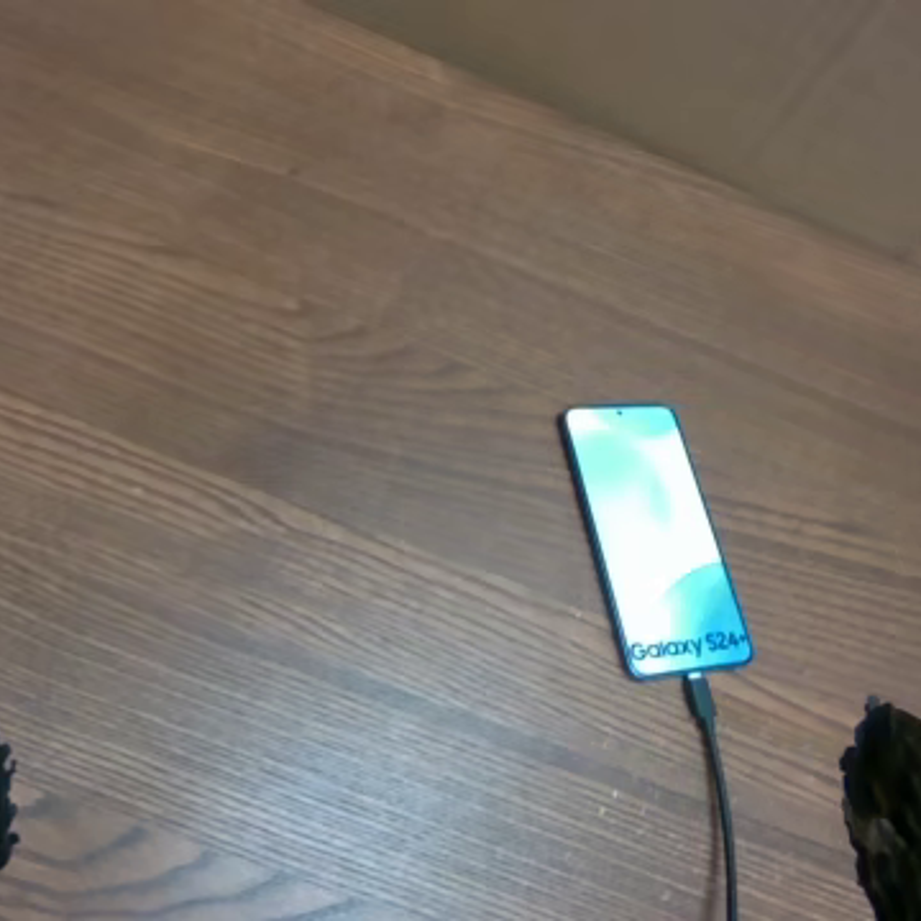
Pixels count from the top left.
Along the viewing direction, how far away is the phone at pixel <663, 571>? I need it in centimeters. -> 45.1
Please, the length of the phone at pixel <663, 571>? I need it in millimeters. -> 155
